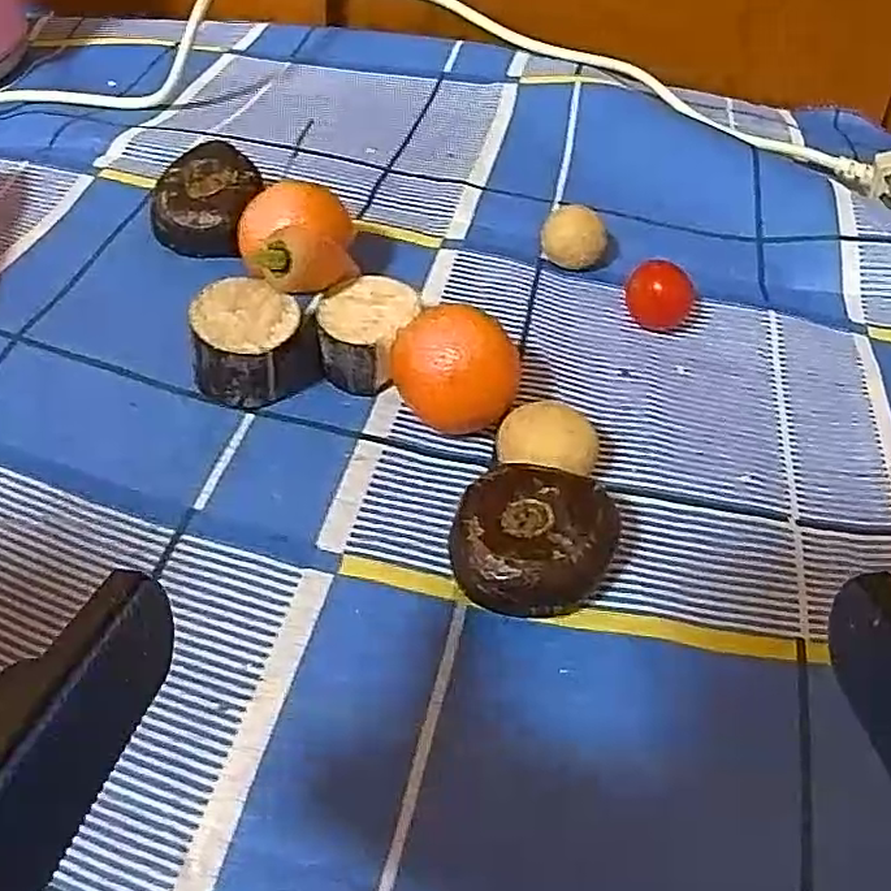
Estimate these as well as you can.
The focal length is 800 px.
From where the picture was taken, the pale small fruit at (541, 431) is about 219 millimeters away.
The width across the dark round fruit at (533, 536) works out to 39 millimeters.
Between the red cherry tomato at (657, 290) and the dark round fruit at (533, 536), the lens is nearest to the dark round fruit.
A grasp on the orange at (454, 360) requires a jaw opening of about 34 millimeters.
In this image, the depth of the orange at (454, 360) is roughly 222 millimeters.
